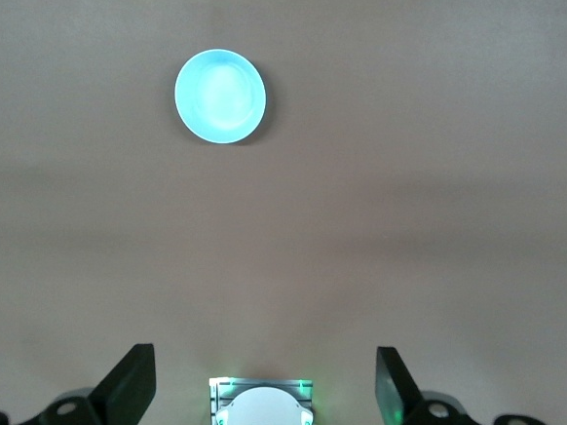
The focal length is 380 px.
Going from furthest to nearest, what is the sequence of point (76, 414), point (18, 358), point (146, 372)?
point (18, 358), point (146, 372), point (76, 414)

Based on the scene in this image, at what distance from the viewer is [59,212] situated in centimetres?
59.9

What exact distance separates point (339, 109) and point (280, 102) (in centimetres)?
8.7

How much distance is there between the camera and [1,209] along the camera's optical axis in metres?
0.598

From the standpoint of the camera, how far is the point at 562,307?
25.66 inches

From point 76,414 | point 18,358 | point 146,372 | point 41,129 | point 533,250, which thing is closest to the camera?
point 76,414

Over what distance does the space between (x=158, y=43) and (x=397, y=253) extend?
0.481 m

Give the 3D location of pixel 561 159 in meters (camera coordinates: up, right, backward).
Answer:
(0.082, 0.432, -0.569)

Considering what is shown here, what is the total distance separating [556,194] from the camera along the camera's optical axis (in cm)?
58.7

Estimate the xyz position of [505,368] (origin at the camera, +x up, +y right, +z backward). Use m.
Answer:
(-0.298, 0.421, -0.695)

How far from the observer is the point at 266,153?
570 millimetres

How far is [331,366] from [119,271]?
0.414m

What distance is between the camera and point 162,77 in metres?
0.537

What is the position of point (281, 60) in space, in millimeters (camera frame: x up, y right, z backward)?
(212, -3, -529)

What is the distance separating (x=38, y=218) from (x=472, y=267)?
71.6 cm

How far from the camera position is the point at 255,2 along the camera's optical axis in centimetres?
50.7

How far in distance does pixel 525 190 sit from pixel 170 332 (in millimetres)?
643

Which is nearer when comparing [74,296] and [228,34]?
[228,34]

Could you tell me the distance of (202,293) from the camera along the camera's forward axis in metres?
0.646

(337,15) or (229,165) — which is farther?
(229,165)

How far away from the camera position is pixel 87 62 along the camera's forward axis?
0.531 metres

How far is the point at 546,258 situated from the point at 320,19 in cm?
53.5

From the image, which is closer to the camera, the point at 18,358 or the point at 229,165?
the point at 229,165
